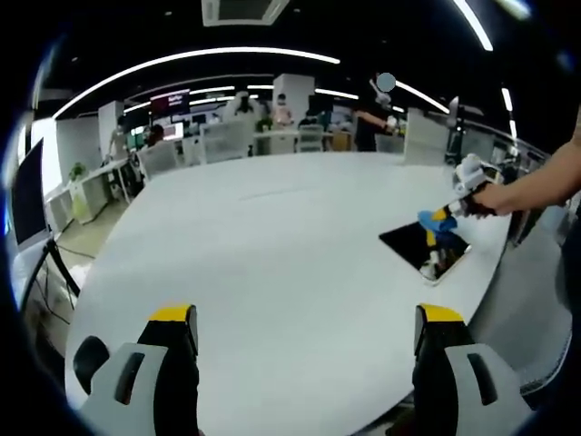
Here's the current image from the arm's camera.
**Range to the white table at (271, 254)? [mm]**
~336 millimeters

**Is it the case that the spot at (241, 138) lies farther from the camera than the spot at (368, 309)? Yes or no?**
yes

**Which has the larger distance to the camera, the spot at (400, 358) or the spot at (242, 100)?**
the spot at (242, 100)

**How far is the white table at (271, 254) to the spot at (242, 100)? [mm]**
~2378 millimeters

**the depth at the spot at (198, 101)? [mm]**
~4272 millimeters

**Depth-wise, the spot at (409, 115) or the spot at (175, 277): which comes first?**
the spot at (175, 277)

